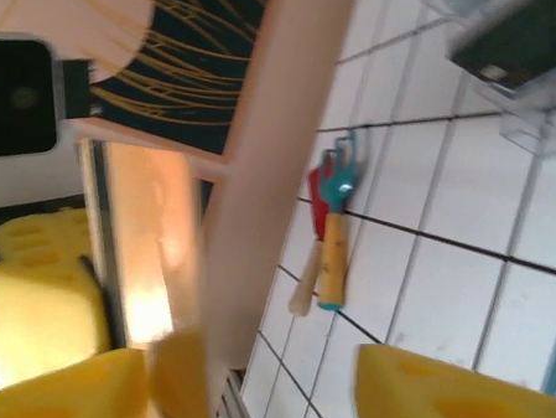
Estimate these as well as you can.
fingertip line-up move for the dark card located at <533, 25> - right by 0.151 m / up by 0.037 m
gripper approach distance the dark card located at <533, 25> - 0.199 m
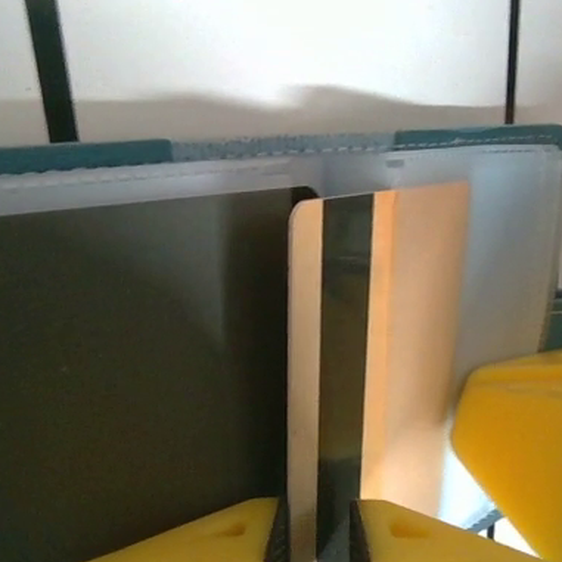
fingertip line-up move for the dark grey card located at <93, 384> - left by 0.028 m / up by 0.032 m
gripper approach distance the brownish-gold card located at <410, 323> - 0.023 m
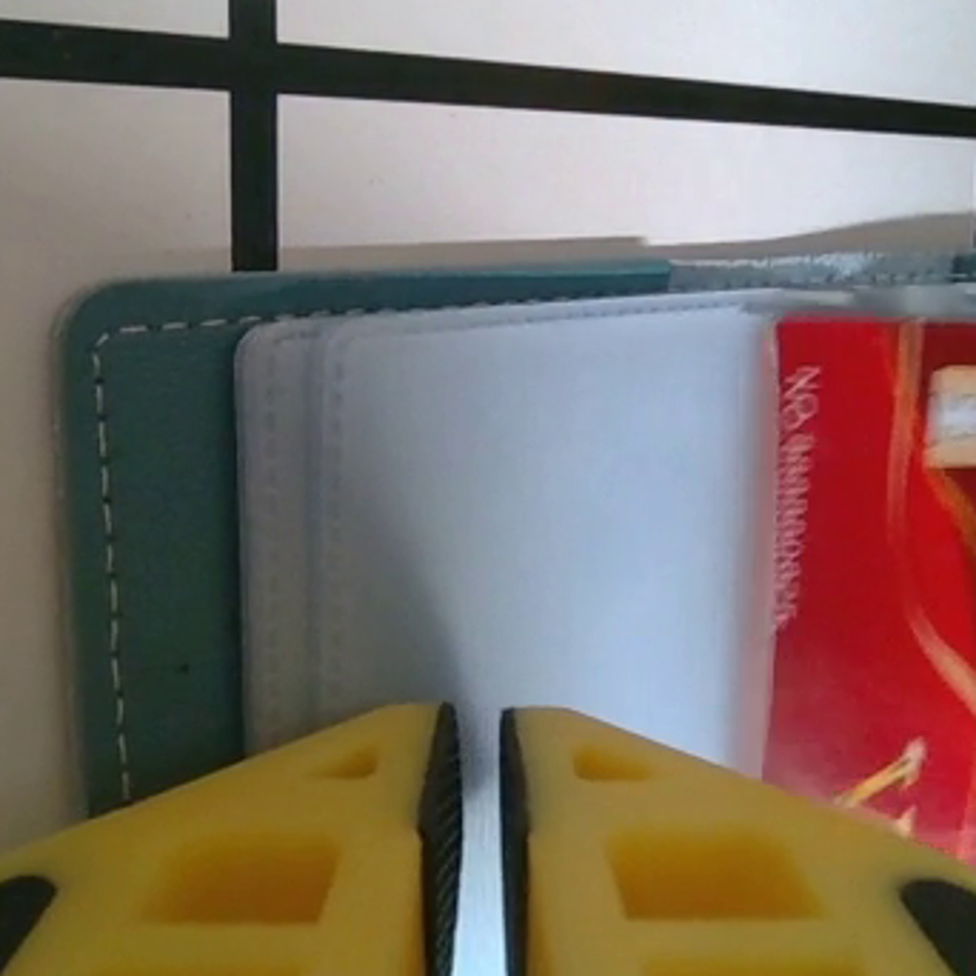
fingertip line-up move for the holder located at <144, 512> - left by 0.024 m / up by 0.025 m
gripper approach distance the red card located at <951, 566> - 0.032 m
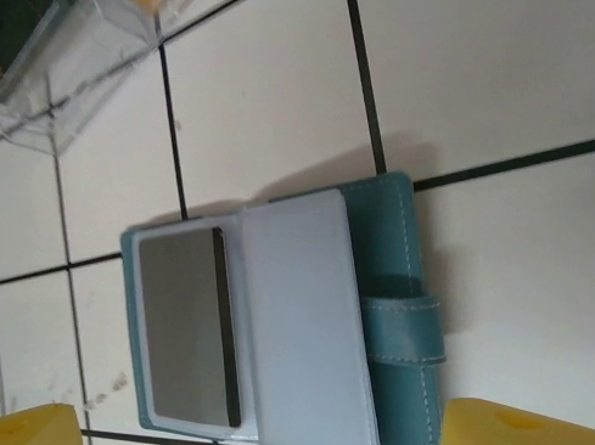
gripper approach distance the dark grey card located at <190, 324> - 0.110 m
